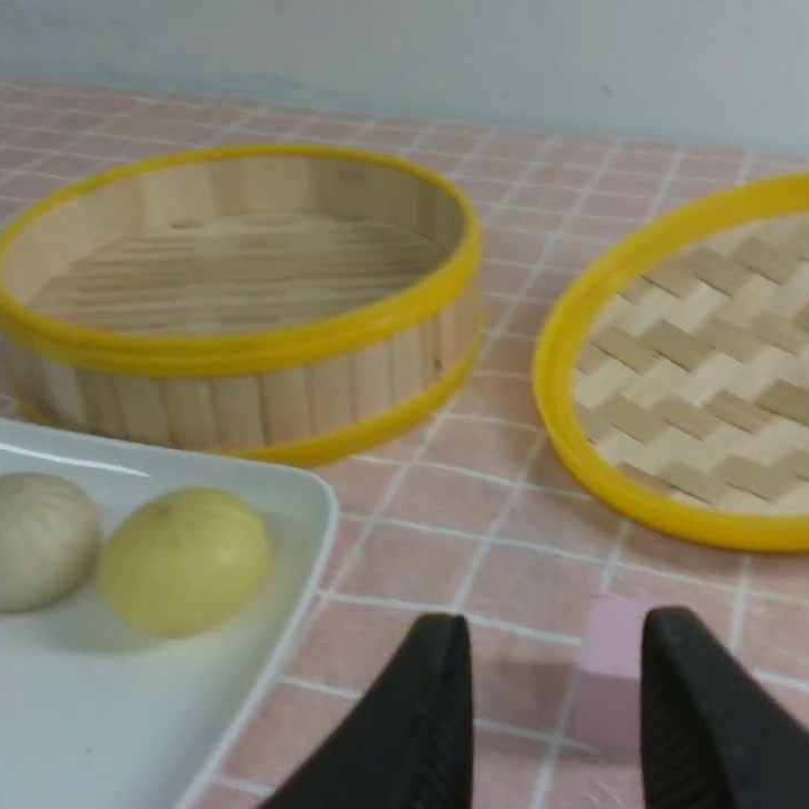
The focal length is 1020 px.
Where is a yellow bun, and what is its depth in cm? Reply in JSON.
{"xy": [189, 548], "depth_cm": 33.3}
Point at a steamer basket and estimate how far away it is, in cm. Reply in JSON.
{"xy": [234, 284], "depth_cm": 52.3}
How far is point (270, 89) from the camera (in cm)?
84.8
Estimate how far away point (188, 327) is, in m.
0.49
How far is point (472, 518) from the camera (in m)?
0.40
